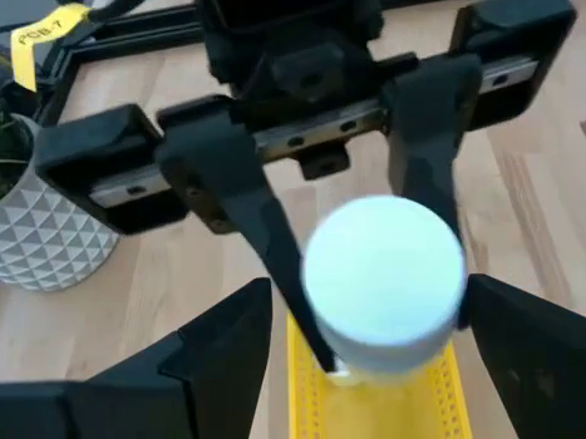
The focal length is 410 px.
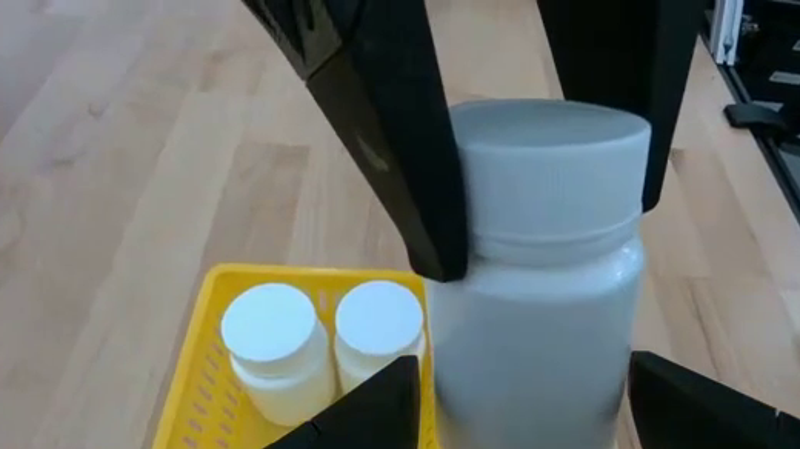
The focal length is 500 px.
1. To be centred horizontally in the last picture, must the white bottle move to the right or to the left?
Left
